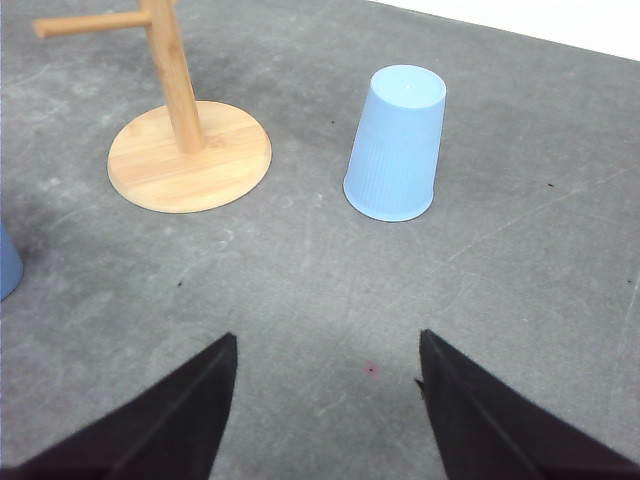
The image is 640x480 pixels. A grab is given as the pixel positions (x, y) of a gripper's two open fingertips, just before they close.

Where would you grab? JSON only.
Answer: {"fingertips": [[348, 118], [455, 135]]}

